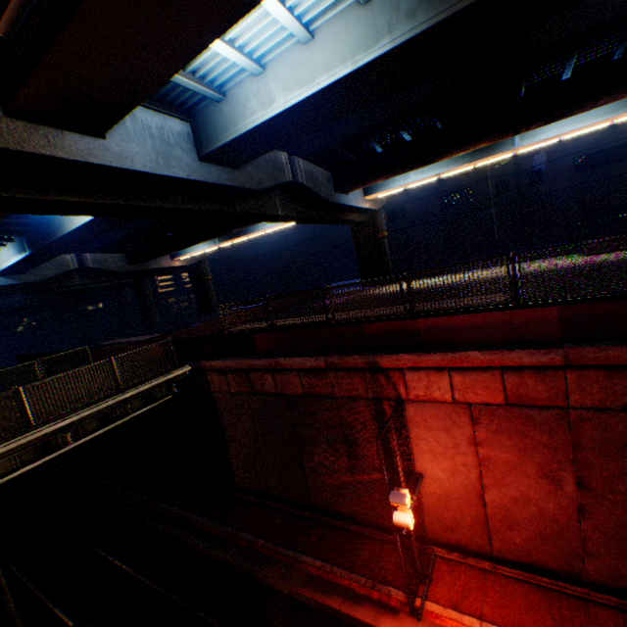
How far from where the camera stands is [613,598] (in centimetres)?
736

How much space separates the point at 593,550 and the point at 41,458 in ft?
53.2

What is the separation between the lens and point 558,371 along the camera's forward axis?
276 inches

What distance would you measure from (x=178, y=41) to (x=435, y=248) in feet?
120

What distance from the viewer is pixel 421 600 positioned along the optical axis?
8.19 meters

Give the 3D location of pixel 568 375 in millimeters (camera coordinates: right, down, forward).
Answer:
(5641, 1375, 6930)

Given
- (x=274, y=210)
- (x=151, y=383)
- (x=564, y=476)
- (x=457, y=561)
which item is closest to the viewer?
(x=564, y=476)

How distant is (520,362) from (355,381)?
4404mm

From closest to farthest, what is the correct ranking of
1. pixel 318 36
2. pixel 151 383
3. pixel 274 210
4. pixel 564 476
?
pixel 564 476, pixel 318 36, pixel 151 383, pixel 274 210

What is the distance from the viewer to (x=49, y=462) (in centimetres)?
2123

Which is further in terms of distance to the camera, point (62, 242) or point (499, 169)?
point (499, 169)

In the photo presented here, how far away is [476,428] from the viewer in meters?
8.22

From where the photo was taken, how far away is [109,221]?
17.3m

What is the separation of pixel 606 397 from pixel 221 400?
12.3m

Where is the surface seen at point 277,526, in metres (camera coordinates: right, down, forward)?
(-1.34, 7.99, 11.75)

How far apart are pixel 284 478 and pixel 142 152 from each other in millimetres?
12586

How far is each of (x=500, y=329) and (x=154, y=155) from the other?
449 inches

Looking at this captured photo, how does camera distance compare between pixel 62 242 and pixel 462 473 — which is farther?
pixel 62 242

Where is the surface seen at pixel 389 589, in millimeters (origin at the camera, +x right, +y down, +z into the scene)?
(2104, 7642, 8688)

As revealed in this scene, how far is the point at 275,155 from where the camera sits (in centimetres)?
1578

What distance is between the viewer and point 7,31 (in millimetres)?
5734

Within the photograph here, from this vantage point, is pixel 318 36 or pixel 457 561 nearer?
pixel 318 36

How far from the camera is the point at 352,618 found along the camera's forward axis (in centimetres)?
833
